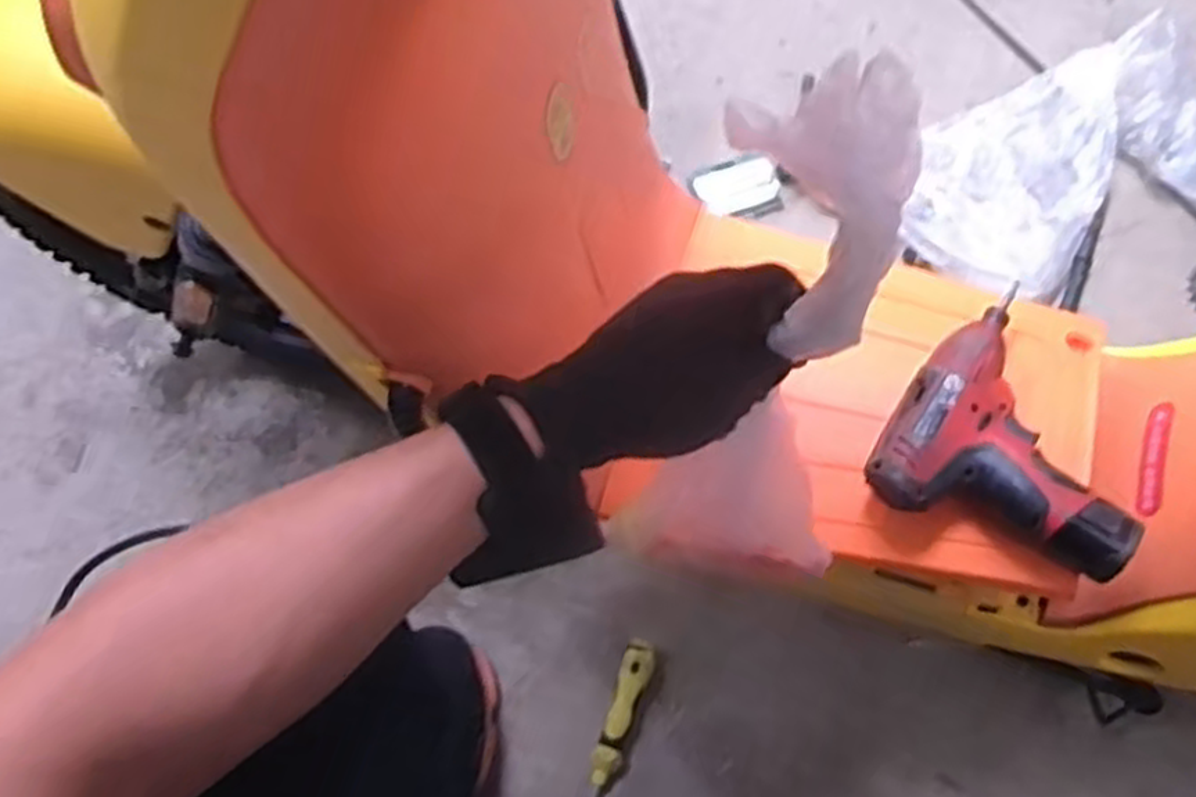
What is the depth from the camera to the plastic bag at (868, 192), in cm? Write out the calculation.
Opposite edges: (842, 54), (721, 563)
True size across the view: about 26.3 cm
Apparent size = sqrt((842 - 721)^2 + (563 - 54)^2) = 523 px
Focal length: about 980 px
Distance from the camera = focal length * true size / apparent size = 980 * 26.3 / 523 = 49.3 cm
